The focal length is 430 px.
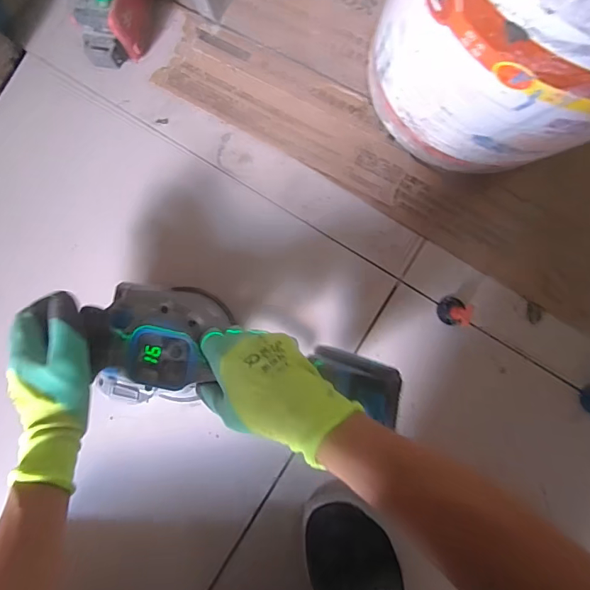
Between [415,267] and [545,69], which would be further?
[415,267]

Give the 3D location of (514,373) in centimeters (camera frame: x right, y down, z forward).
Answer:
(24.8, 8.4, 54.8)

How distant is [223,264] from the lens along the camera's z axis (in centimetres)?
54.1

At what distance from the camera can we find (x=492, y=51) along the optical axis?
299 mm

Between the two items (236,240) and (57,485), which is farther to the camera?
(236,240)

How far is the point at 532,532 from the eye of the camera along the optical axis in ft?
0.974

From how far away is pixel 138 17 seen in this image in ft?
1.519

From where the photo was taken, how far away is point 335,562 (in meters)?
0.511

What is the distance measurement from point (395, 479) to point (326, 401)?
0.240 ft

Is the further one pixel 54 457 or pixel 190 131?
pixel 190 131

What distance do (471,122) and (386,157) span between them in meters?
0.144

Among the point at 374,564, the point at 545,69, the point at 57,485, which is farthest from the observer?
the point at 374,564

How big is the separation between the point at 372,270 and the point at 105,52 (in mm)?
414

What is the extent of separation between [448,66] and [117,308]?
402 millimetres

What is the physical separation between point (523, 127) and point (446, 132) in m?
0.085

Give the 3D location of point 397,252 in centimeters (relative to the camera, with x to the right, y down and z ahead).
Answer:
(12.2, -5.6, 54.2)

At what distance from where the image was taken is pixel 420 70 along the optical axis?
0.387 meters

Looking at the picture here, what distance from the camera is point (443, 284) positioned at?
1.781 feet

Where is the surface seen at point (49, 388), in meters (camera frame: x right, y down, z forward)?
(-0.214, 0.080, 0.367)

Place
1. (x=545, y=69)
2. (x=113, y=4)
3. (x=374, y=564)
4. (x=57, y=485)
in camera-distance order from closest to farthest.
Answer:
(x=545, y=69)
(x=57, y=485)
(x=113, y=4)
(x=374, y=564)

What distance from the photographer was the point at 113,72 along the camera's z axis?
510 millimetres

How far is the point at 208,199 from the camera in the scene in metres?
0.533

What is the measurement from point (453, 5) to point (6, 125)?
537mm
